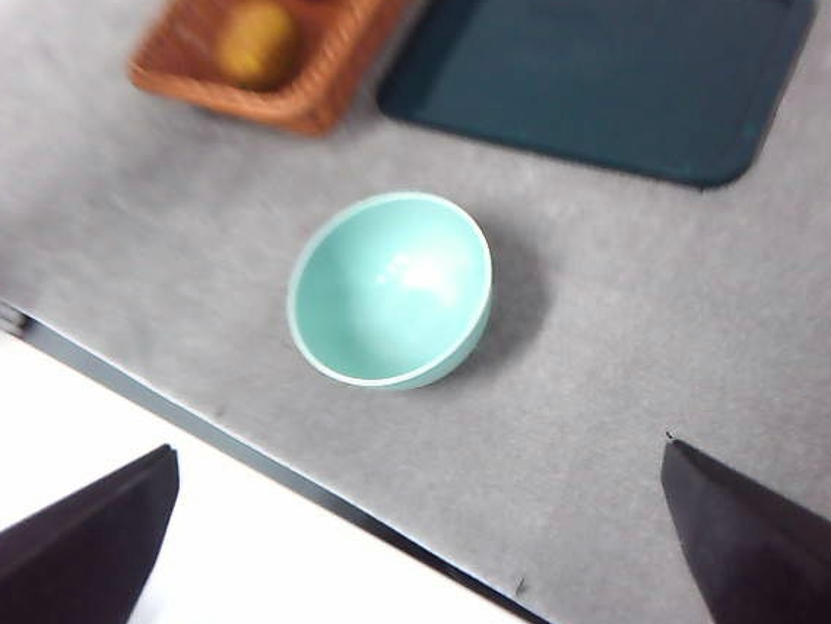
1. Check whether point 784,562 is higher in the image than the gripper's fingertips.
No
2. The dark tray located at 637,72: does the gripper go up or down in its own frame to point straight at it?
Up
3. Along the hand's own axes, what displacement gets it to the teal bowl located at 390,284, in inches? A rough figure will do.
Left 1in / down 3in / forward 11in
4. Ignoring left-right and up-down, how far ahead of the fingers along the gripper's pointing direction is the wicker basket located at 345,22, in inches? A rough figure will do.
Roughly 15in
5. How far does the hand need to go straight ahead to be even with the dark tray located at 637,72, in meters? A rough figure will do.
Roughly 0.36m
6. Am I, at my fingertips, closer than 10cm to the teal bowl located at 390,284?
No
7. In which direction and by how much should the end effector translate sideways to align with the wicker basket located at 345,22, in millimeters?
Left 52mm
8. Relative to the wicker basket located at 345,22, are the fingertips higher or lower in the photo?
Lower
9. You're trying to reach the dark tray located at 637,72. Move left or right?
Right
